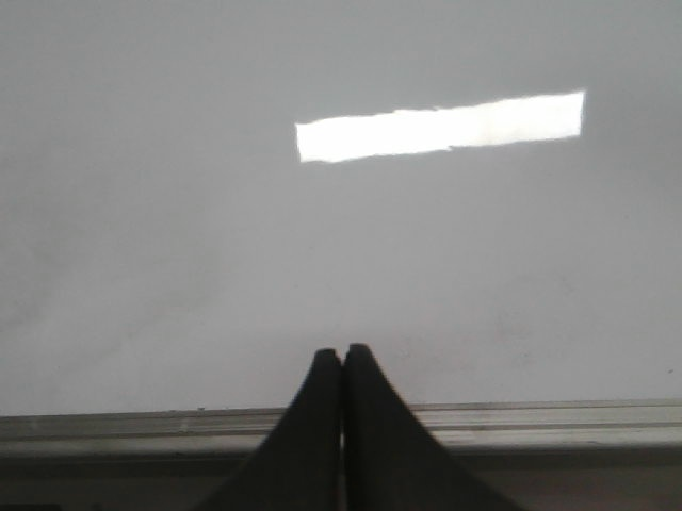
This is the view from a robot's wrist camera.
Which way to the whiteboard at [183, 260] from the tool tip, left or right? left
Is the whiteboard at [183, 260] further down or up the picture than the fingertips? up
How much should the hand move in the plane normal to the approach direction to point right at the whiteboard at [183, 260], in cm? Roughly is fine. left 8 and down 3
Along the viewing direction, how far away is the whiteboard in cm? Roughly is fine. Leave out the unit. 26
